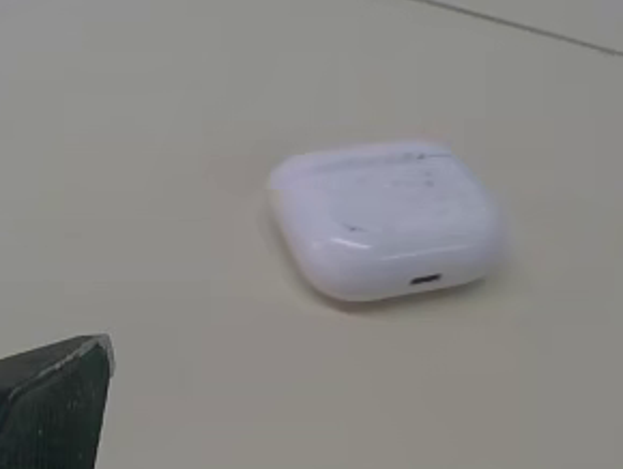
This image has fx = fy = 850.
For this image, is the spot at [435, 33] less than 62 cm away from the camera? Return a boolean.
True
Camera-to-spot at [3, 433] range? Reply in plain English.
About 7.0 cm.
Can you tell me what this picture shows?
A glossy white earbud case with a few dark scuffs lies on a plain cream surface, with a dark angular piece poking in at the lower left corner.
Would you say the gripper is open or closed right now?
I can't tell, because only one dark piece that may be part of the gripper is in view.
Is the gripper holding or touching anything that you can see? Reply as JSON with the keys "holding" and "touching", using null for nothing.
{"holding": null, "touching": null}
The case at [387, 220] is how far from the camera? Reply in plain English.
Around 18.4 cm.
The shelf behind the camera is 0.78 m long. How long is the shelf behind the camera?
The shelf behind the camera is 0.78 m long.
